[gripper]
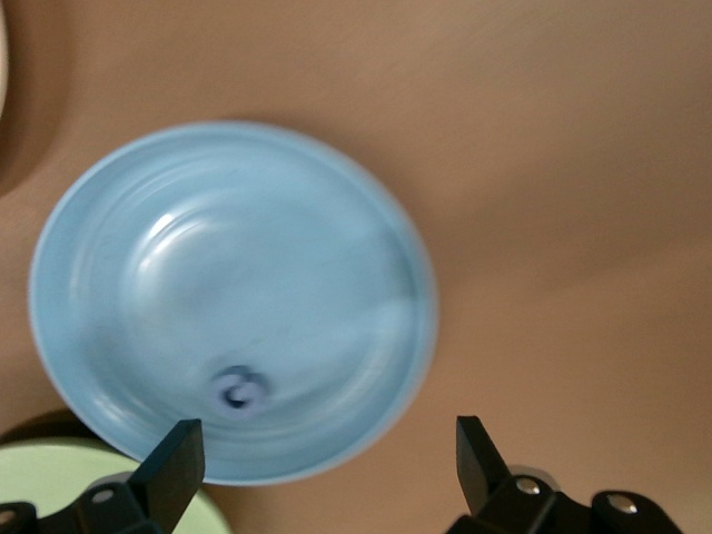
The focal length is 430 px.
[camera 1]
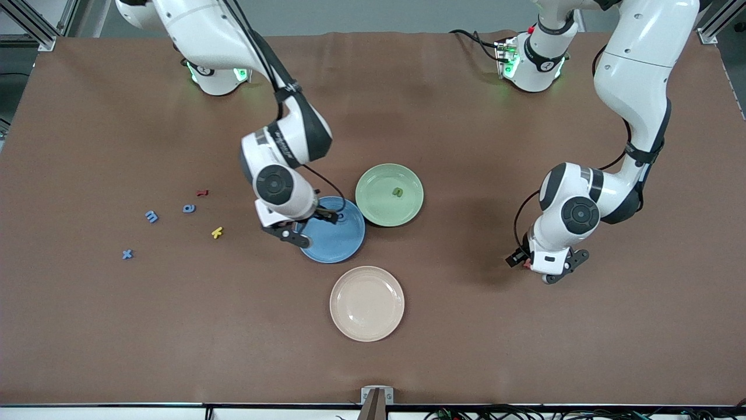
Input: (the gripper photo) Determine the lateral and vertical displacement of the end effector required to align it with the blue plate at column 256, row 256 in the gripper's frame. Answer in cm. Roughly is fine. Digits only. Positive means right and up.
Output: (-4, +6)
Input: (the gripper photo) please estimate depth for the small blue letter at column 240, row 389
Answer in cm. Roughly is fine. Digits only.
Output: 25
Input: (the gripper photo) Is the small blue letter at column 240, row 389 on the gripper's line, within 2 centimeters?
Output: No
